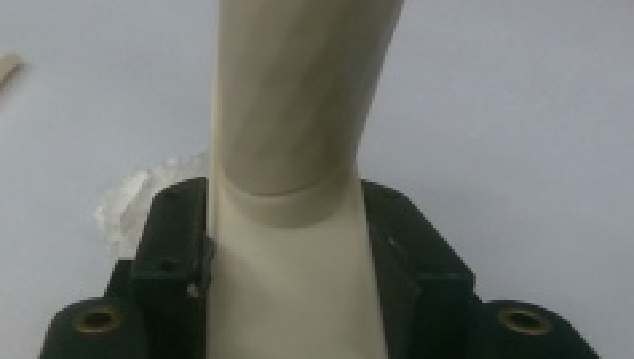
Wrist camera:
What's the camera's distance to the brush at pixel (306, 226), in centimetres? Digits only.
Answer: 9.3
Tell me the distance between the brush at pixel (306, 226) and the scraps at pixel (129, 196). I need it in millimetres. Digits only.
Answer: 182
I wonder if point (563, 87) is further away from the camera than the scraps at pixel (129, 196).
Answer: Yes
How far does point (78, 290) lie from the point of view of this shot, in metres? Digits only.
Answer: 0.242
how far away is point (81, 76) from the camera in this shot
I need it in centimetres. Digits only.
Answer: 32.1
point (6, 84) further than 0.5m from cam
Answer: No
